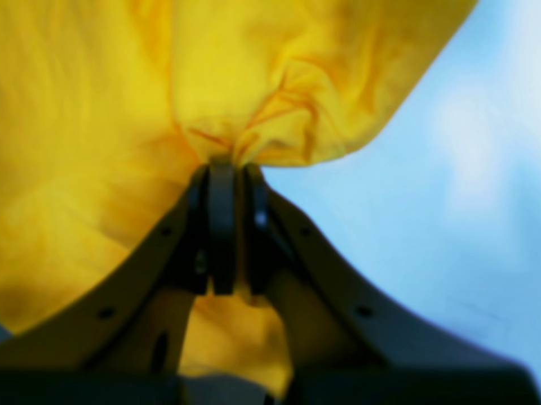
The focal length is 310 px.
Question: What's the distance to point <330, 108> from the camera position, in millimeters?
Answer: Depth: 119 millimeters.

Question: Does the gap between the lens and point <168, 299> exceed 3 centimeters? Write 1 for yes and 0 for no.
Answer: 1

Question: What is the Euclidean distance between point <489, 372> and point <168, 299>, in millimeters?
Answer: roughly 62 millimeters

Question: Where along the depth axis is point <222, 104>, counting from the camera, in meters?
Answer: Its depth is about 0.121 meters.

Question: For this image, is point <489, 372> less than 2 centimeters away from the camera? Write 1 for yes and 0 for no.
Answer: 0

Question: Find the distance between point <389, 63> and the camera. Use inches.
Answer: Looks like 4.6 inches.

